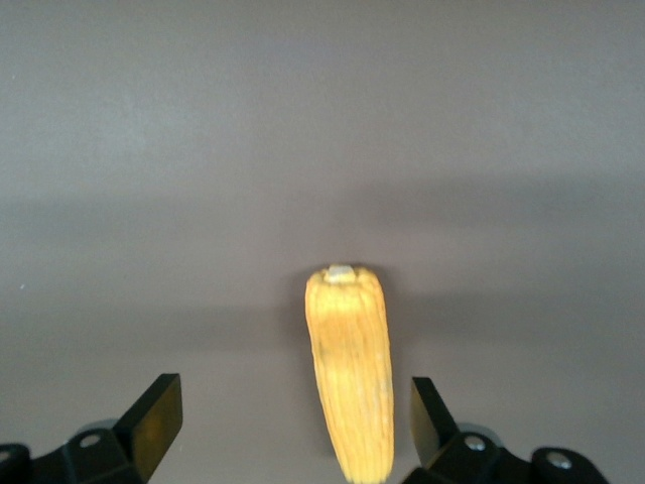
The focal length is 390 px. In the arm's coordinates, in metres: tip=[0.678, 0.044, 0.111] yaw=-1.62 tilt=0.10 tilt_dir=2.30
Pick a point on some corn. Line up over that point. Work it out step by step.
Corn: at (344, 296)
Going straight down, the gripper lands at: (314, 320)
Error right in the image ≈ 0.018 m
Error up in the image ≈ 0.016 m
Image right, in the arm's axes = (cos(yaw), sin(yaw)) = (cos(-1.62), sin(-1.62)) = (-0.049, -0.999)
Image up, in the arm's axes = (-sin(yaw), cos(yaw)) = (0.999, -0.049)
Move = error right × image right + error up × image up = 0.018 × (-0.049, -0.999) + 0.016 × (0.999, -0.049) = (0.015, -0.019) m
Target = tip + move = (0.678, 0.044) + (0.015, -0.019) = (0.693, 0.025) m
Length of the move = √(0.015² + (-0.019)²) = 0.024 m
Lined up before the move (within 0.02 m)? 0.024 ≥ 0.02, so no
